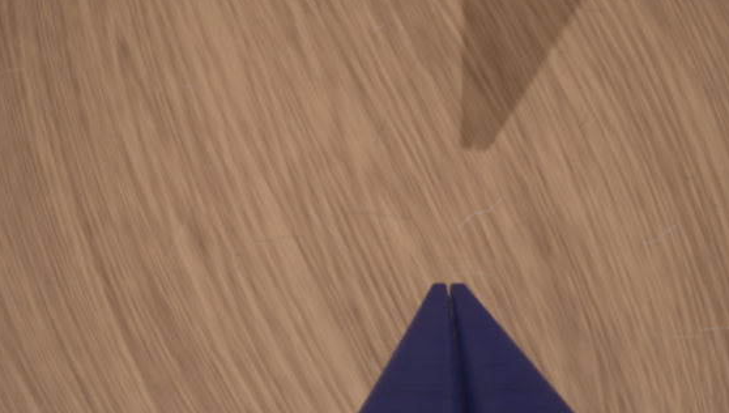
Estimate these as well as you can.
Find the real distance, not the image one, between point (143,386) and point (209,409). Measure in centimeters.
3.2 cm.
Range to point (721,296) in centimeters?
12.3 cm.
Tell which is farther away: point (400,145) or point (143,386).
Point (143,386).
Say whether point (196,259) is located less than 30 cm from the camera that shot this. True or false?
True.
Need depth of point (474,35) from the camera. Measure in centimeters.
13.5 cm.
